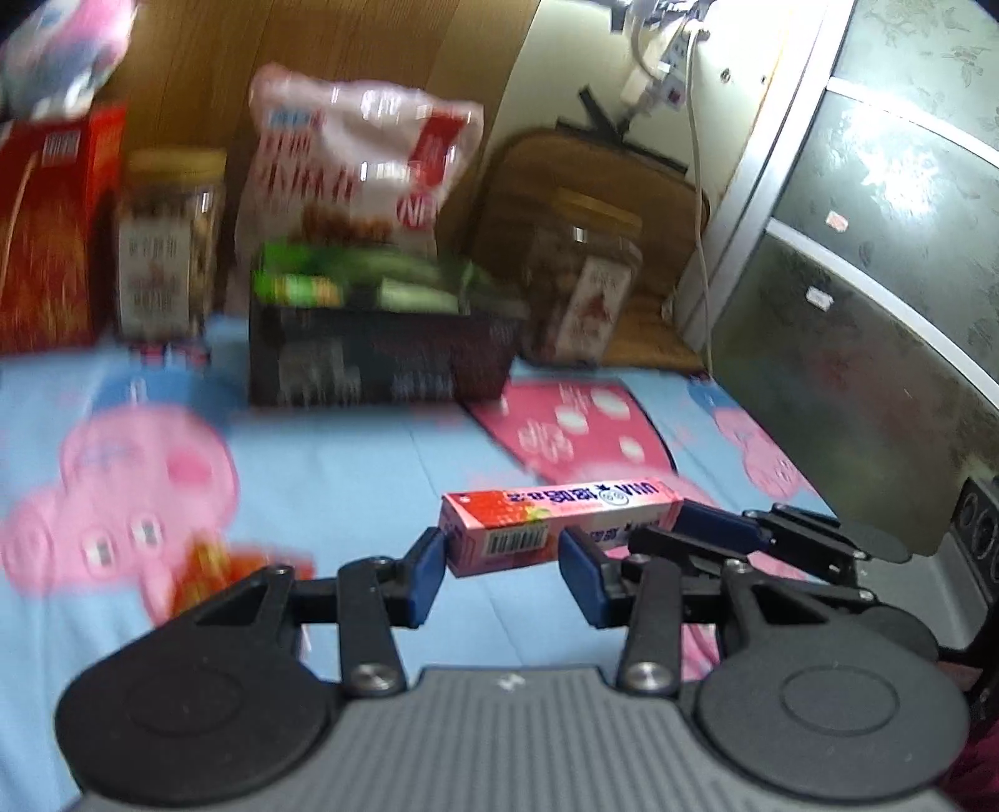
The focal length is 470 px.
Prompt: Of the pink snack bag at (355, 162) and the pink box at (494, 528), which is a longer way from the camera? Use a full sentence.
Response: Comparing how far the pink snack bag at (355, 162) and the pink box at (494, 528) are from the camera, the farther is the pink snack bag.

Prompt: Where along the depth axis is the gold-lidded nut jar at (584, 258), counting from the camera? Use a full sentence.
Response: The camera is separated from the gold-lidded nut jar at (584, 258) by 41.2 cm.

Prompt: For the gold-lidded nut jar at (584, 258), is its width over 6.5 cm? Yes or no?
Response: Yes.

